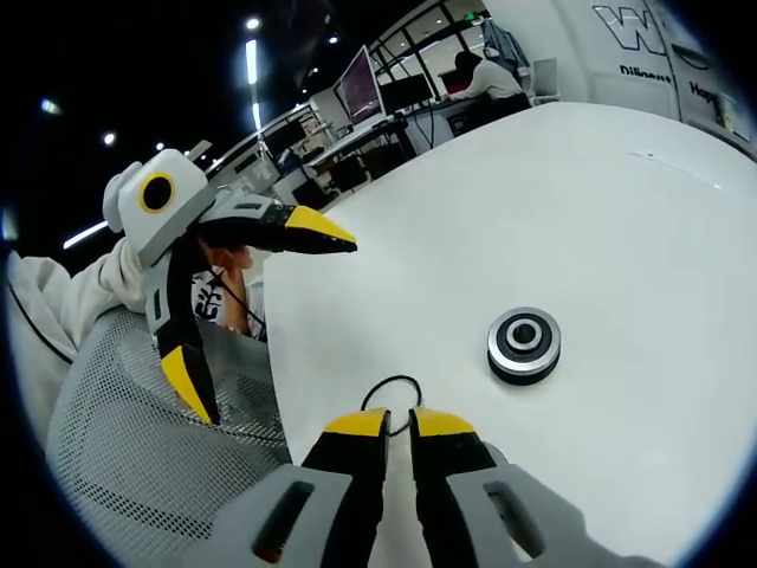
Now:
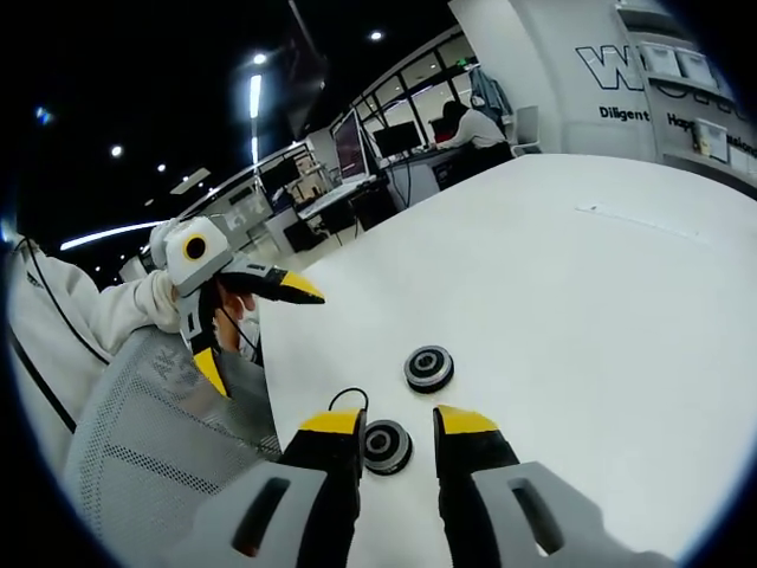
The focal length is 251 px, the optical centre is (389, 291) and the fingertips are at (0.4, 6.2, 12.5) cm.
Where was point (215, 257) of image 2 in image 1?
[188, 201]
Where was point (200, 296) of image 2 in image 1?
[171, 262]
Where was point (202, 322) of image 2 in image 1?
[173, 302]
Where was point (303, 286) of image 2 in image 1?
[321, 227]
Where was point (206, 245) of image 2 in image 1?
[172, 187]
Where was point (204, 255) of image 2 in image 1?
[170, 201]
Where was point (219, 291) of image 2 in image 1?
[202, 249]
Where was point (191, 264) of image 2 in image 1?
[152, 218]
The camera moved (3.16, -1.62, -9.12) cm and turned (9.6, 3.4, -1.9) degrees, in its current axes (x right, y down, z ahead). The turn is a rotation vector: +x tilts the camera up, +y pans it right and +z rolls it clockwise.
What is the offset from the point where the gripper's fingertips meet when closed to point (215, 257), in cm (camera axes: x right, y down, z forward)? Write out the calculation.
Match in image 1: (188, 201)
Lens distortion: too large to triangulate
Depth ≈ 21.8 cm
Right of the camera ≈ -18.4 cm
Down from the camera ≈ -3.6 cm
From the fingertips = (right, down, depth) - fingertips = (-18.4, -3.6, 21.8) - (0.4, 6.2, 12.5) = (-18.8, -9.8, 9.3) cm
Is that point where the fingertips would close? no
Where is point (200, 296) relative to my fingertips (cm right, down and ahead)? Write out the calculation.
Match in image 1: (171, 262)
Lens distortion: too large to triangulate
Depth ≈ 20.6 cm
Right of the camera ≈ -19.6 cm
Down from the camera ≈ 0.5 cm
From the fingertips = (right, down, depth) - fingertips = (-19.6, 0.5, 20.6) - (0.4, 6.2, 12.5) = (-20.0, -5.7, 8.1) cm
Is that point where the fingertips would close? no
